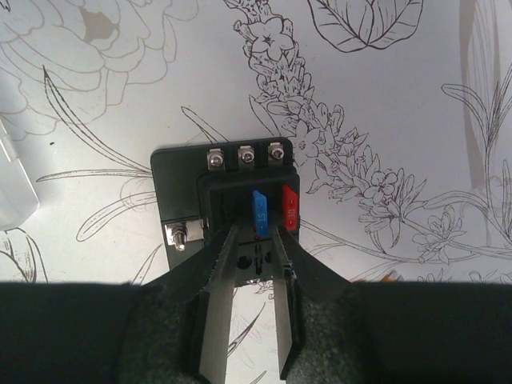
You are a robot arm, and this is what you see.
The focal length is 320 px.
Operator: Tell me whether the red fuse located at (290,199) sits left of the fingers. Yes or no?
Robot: no
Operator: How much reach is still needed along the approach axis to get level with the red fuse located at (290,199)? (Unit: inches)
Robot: Still 0.4 in.
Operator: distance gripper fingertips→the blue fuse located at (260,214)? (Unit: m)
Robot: roughly 0.013 m
